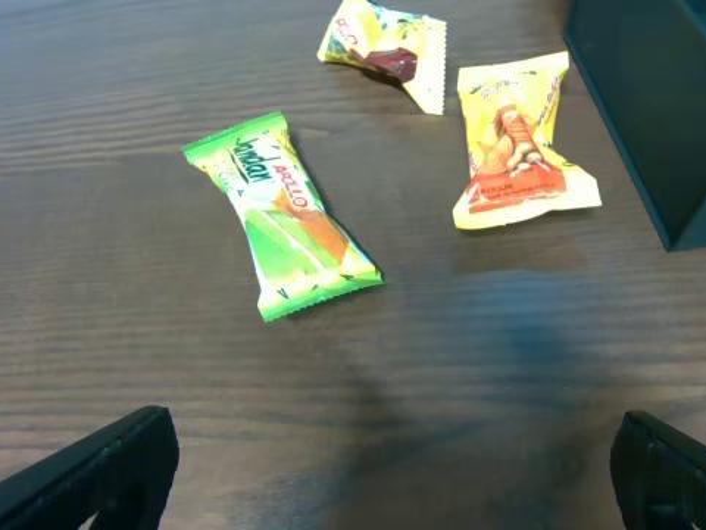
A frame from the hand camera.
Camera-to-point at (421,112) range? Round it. 29 cm from the camera.
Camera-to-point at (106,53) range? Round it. 40 cm from the camera.
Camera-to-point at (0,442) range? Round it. 22 cm from the camera.
